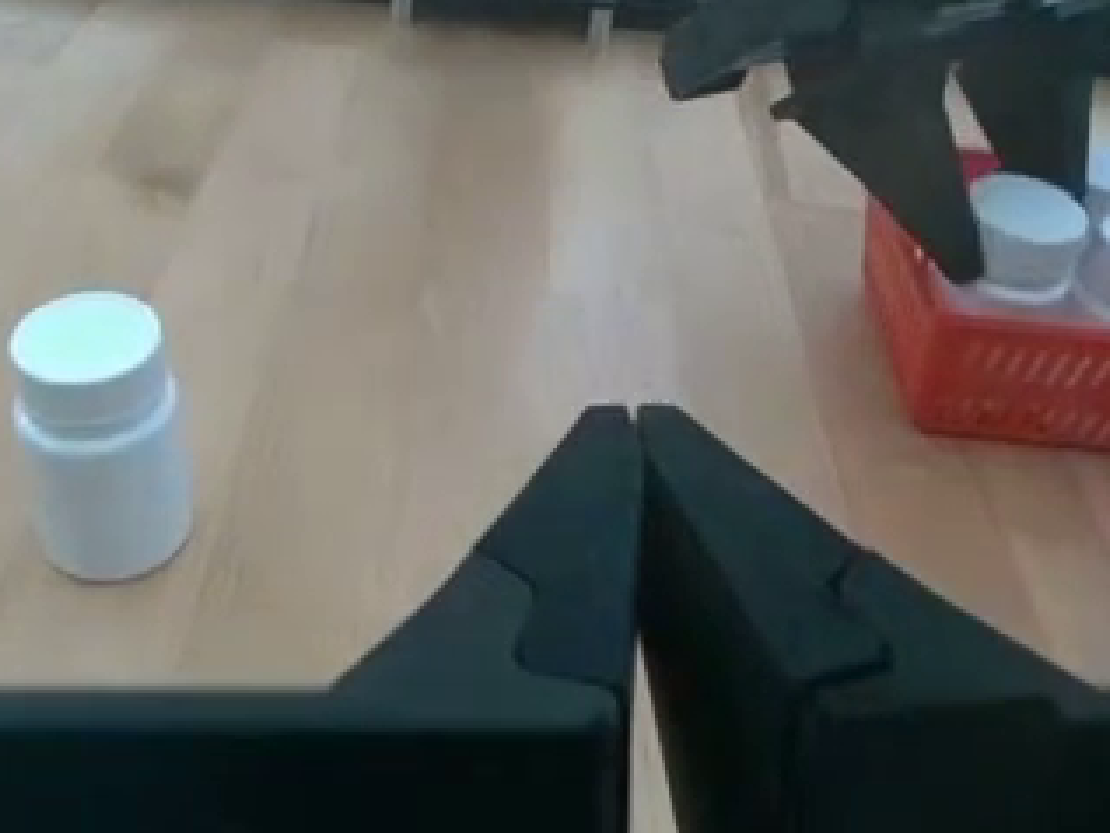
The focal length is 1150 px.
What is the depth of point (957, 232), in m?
0.348
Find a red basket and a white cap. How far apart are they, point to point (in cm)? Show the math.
Red basket: pixel (1062, 383), depth ≈ 36.1 cm
White cap: pixel (89, 358), depth ≈ 27.4 cm
Offset across the image ≈ 27.6 cm
Depth offset = 36.1 - 27.4 = 8.7 cm
Total distance = sqrt(offset across the image^2 + depth offset^2) = sqrt(27.6^2 + 8.7^2) = 28.9 cm
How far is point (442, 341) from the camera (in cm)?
40.2
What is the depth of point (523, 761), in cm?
3.6
